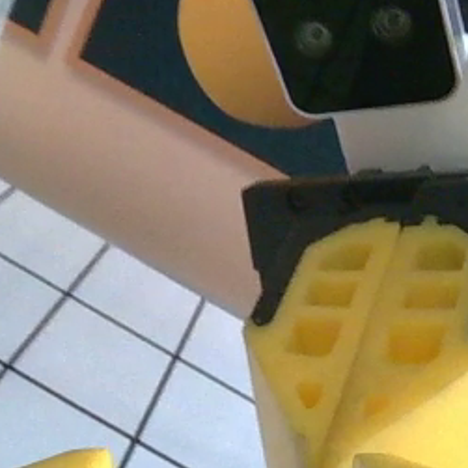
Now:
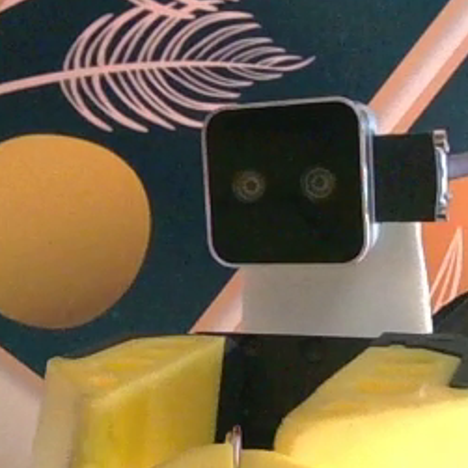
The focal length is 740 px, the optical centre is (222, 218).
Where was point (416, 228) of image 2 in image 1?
moved
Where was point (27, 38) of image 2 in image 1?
out of view
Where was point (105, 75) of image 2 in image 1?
out of view
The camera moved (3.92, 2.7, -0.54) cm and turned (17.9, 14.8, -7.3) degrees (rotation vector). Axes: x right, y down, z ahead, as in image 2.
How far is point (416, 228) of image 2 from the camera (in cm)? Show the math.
Match in image 1: it moved, so can't triangulate
Depth by eye ≈ 18.4 cm
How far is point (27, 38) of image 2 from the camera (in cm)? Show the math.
Match in image 1: out of view, so can't triangulate
Depth by eye ≈ 65.0 cm
